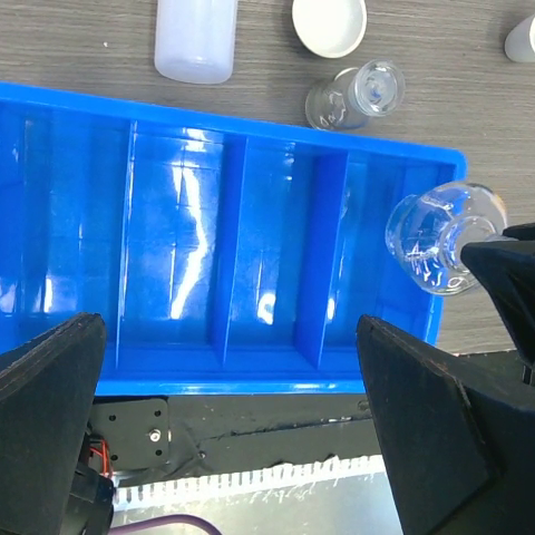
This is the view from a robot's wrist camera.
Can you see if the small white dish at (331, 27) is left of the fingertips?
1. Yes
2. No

2

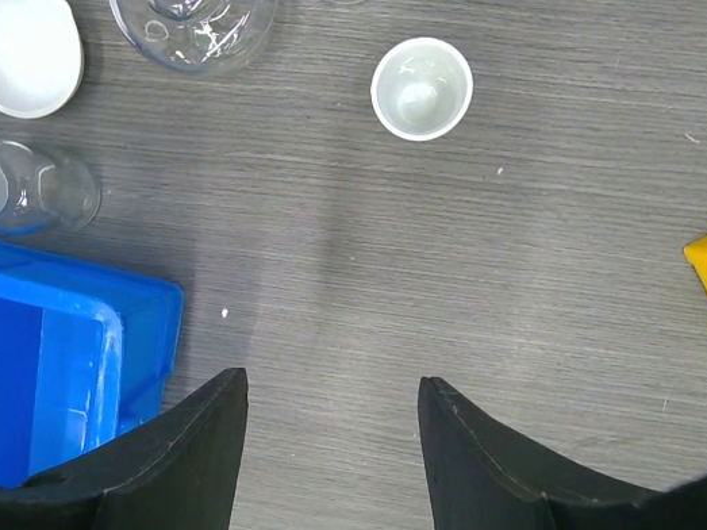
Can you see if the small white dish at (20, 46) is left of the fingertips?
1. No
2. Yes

2

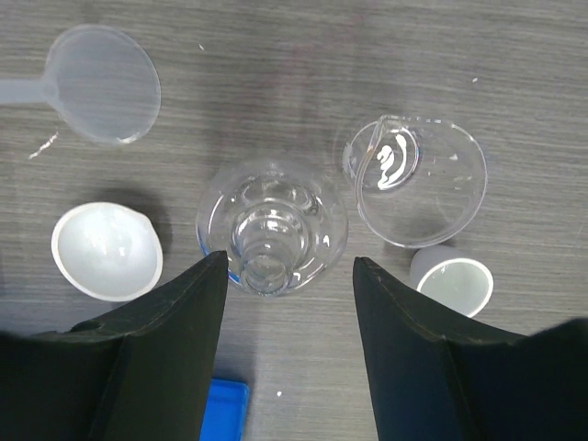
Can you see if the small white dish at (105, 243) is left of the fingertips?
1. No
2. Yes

2

